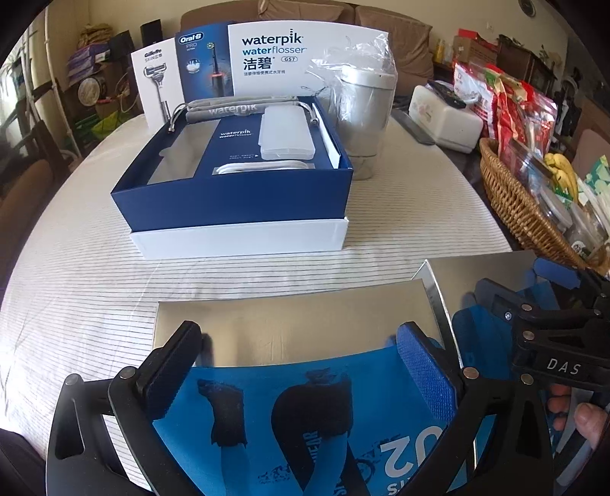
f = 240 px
Can you tell me which is farther away, the bagged grey flosser tank at (366, 115) or the open navy Waterpik box at (236, 191)?
[A] the open navy Waterpik box
[B] the bagged grey flosser tank
=> B
Work out how far point (165, 138) is from the camera's viewpoint.
[A] 8.5 inches
[B] 5.5 inches
=> A
Give an estimate of the distance between the bagged grey flosser tank at (366, 115) and the open navy Waterpik box at (236, 191).
[A] 6.5 inches
[B] 10.7 inches
=> A
